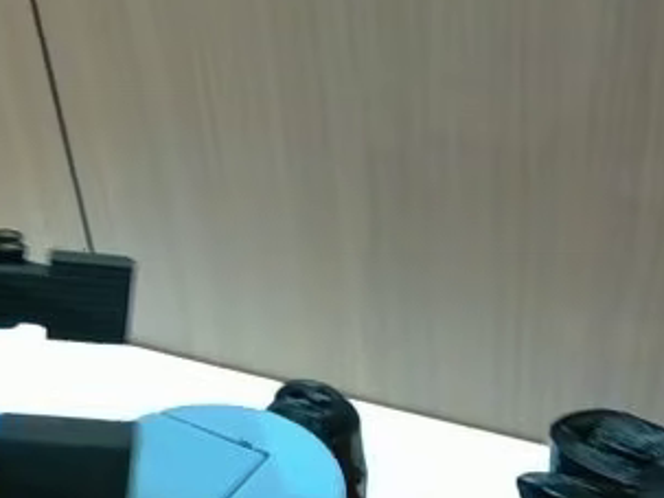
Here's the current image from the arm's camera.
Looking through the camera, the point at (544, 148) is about 476 mm away.
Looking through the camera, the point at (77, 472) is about 115 mm away.
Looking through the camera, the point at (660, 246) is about 475 mm away.
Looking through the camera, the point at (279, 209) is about 566 mm away.
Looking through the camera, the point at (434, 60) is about 479 mm away.
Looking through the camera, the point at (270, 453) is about 141 mm away.
